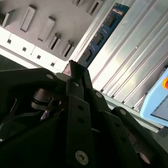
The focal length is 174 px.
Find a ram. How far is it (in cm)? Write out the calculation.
Position in the image: (105, 28)
Edge pixels: (81, 64), (122, 4)
Size in the image = √((122 - 81)² + (64 - 4)²) = 73 px
Physical size ≈ 6.1 cm
Depth = focal length · physical size / size in the image = 174 · 6.1 / 73 = 14.5 cm
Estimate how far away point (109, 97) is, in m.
0.502
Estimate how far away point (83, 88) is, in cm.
12.8
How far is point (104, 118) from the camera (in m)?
0.101
